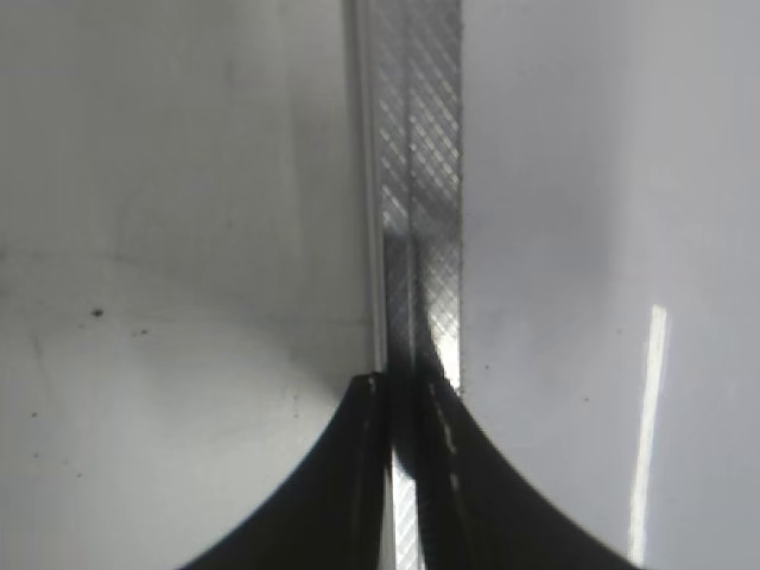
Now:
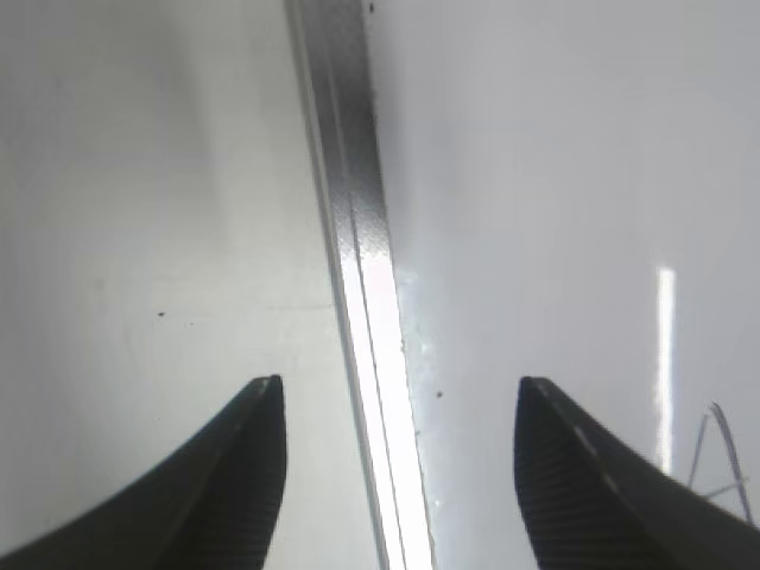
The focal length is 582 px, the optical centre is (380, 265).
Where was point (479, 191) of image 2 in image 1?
[638, 145]
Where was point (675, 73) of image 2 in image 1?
out of view
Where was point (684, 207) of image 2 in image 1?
out of view
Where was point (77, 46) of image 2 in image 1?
out of view
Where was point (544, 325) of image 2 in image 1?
[698, 371]
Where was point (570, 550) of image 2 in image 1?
on the gripper
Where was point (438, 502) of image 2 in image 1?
out of view
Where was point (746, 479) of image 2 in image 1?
out of view
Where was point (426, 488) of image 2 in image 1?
out of view
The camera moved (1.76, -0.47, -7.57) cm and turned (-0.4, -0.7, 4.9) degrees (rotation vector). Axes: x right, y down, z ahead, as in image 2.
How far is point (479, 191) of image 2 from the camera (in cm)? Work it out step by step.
Match in image 1: (638, 145)
Lens distortion: small
Without the rotation = (638, 145) rotated by (0.4, 0.7, -4.9) degrees = (635, 118)
Disparity in x = 635 - 479 = 156 px
Pixels from centre = 635 - 380 = 255 px
Depth = (focal length * move right - pixels from centre * move ahead) / disparity = (582 * 1.76 - 255 * (-7.57)) / 156 = (1024.32 - (-1930.35)) / 156 = 2954.67 / 156 = 18.9 cm
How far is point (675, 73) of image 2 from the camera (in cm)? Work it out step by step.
Match in image 1: out of view, so can't triangulate
Estimated depth ~ 19.0 cm
